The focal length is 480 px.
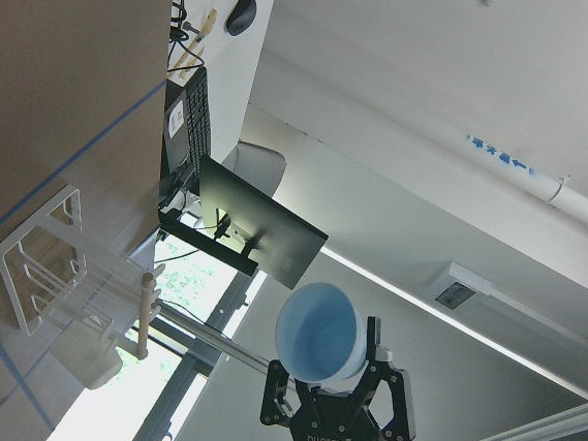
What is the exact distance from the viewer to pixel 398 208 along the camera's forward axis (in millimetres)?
2470

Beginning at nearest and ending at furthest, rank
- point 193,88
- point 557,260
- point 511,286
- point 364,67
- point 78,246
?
point 78,246 < point 193,88 < point 557,260 < point 511,286 < point 364,67

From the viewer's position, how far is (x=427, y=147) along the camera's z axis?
249.4cm

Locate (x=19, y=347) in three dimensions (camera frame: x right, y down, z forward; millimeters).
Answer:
(-430, 199, 747)

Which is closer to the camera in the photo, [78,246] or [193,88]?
[78,246]

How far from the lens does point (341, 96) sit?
2.531 meters

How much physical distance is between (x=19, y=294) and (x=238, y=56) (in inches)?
34.59

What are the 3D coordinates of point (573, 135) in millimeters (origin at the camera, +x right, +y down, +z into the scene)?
(1482, -450, 2559)

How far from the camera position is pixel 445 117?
269.9 centimetres

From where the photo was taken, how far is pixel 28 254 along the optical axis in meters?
0.633

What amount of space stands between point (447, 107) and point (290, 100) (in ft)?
3.021

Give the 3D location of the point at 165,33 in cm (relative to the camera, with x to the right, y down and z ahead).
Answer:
(-17.9, -26.1, 67.0)

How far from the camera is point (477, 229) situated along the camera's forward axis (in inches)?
91.87

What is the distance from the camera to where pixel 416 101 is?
2.701 metres

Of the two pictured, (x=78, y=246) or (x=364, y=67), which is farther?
(x=364, y=67)

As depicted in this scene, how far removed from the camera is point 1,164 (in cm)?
49.6

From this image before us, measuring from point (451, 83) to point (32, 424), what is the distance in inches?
97.34

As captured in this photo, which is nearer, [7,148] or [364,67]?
[7,148]

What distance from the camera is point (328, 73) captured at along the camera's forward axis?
2515 mm

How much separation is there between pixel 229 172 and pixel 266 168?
53.96 inches

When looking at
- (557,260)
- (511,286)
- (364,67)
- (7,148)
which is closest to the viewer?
(7,148)

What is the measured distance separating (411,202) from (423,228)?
0.610 feet

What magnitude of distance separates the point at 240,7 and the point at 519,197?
74.42 inches
